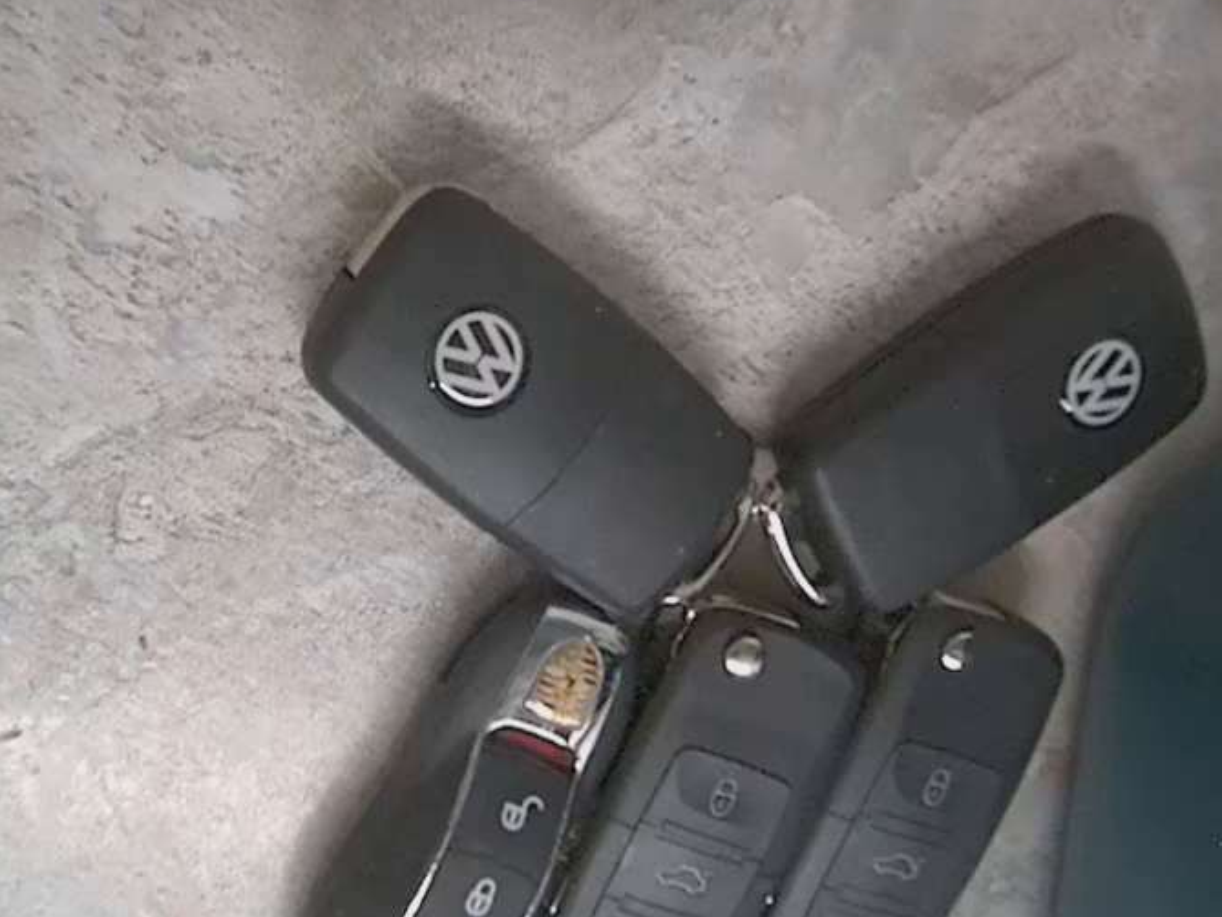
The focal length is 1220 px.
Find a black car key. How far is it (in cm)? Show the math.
Pixel: (472, 355)
Opposite edges: (352, 260), (716, 548)
Apparent span = sqrt((716 - 352)^2 + (548 - 260)^2) = 464 px
Actual span ≈ 6.3 cm
Depth = focal length * actual span / apparent span = 1220 * 6.3 / 464 = 16.6 cm
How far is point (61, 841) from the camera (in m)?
0.181
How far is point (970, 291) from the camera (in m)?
0.179
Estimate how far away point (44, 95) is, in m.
0.154
